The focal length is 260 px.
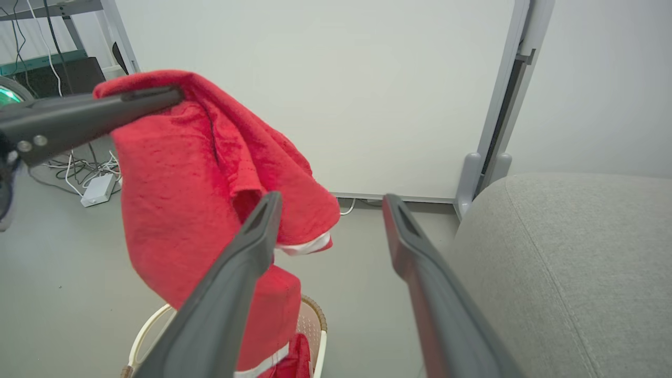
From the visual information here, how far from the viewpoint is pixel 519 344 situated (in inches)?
10.33

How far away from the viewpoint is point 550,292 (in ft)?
0.85

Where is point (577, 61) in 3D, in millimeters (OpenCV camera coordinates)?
(542, -280, 540)

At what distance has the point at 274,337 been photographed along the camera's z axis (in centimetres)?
19.1

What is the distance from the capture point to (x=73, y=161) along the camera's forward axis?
4.371ft

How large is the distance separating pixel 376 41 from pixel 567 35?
0.41 meters

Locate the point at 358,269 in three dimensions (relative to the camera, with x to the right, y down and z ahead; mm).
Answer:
(68, 224, 699)

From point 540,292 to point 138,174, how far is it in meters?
0.37

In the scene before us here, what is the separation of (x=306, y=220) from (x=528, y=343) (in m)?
0.27

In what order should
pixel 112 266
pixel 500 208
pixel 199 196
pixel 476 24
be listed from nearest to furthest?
pixel 199 196 < pixel 500 208 < pixel 476 24 < pixel 112 266

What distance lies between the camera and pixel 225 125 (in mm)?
143

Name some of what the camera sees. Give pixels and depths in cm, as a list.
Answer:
- basket (315,317): 44.2 cm

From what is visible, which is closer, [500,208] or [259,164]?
[259,164]

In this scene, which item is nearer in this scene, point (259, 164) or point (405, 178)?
point (259, 164)

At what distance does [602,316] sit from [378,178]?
0.61m

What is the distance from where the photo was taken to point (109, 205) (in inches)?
39.43

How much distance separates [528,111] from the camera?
620mm

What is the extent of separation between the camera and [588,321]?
22.0 cm
